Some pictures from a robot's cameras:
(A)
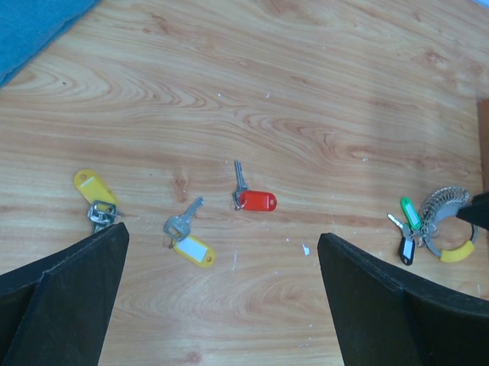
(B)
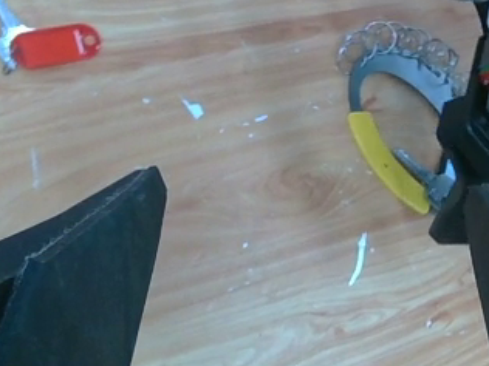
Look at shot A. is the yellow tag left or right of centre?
left
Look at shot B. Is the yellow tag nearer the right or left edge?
right
